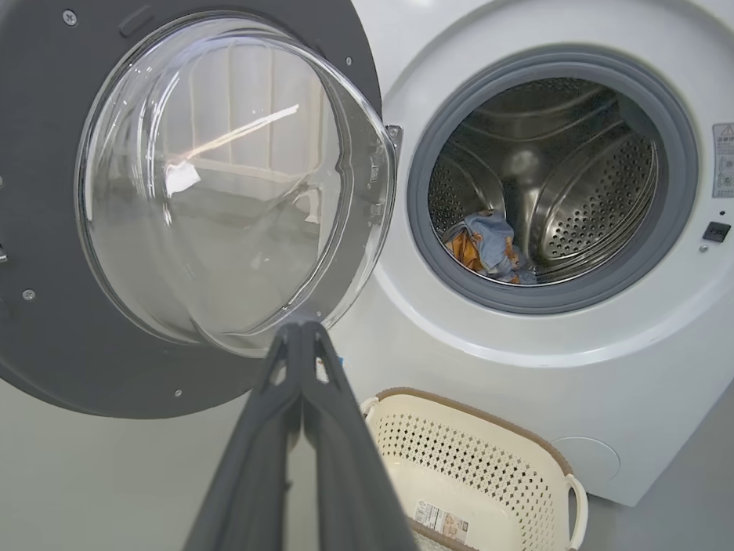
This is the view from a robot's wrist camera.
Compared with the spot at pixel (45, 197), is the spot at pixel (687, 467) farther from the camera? yes
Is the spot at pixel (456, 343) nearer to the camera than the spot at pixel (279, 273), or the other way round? Looks like the spot at pixel (279, 273).
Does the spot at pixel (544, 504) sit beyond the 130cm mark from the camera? no
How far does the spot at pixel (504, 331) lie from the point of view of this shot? 59cm from the camera.
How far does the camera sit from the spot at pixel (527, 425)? Depth: 62cm.
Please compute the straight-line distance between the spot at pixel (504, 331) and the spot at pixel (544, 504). Roughly 24cm in a straight line.
